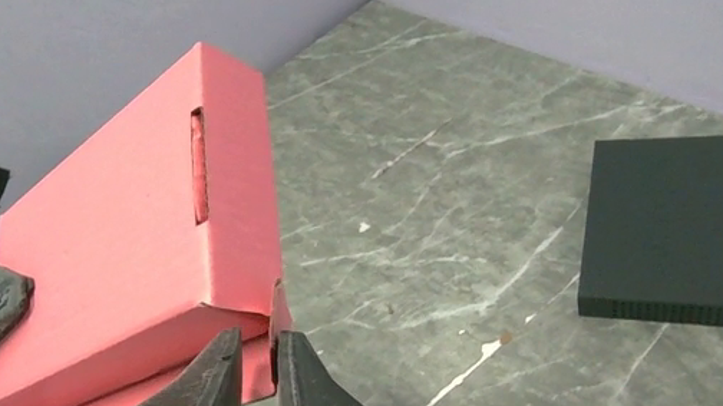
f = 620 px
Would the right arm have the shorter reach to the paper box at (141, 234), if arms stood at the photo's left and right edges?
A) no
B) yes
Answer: A
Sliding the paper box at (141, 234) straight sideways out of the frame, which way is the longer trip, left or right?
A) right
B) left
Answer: A
